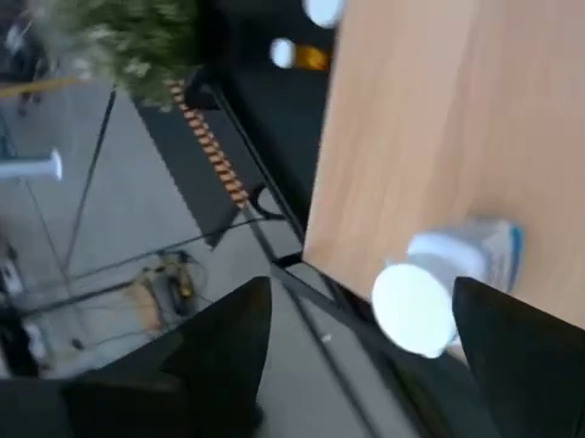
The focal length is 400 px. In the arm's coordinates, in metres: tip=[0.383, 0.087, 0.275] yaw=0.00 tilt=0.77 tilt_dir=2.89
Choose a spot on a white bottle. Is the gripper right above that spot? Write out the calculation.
White bottle: at (464, 260)
Spot straight below the gripper: (488, 242)
Gap right in the image ≈ -0.003 m
Gap up in the image ≈ -0.005 m
Image right, in the arm's axes = (cos(yaw), sin(yaw)) = (cos(0.00), sin(0.00)) = (1.000, 0.000)
Image up, in the arm's axes = (-sin(yaw), cos(yaw)) = (0.000, 1.000)
Move = gap right · image right + gap up · image up = -0.003 · (1.000, 0.000) + (-0.005) · (0.000, 1.000) = (-0.003, -0.005) m
New position = tip + move = (0.383, 0.087) + (-0.003, -0.005) = (0.380, 0.082) m
Distance to move = √((-0.003)² + (-0.005)²) = 0.006 m
Lined up (within 0.02 m)? 0.006 < 0.02, so yes
